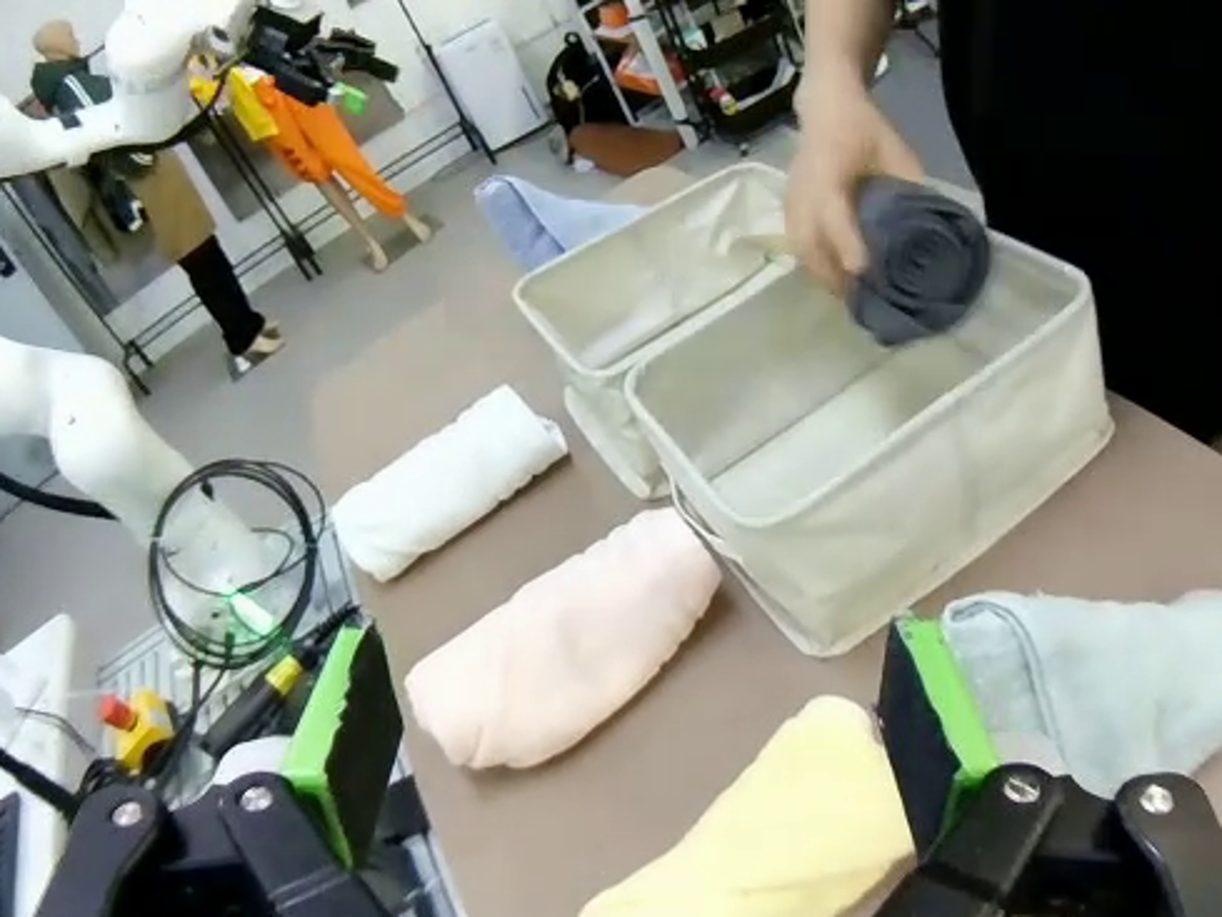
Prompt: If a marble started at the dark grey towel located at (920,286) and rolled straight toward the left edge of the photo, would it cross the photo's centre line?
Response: yes

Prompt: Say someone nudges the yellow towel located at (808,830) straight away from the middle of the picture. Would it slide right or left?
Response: right

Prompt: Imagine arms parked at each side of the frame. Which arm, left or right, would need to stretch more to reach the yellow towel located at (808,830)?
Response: left

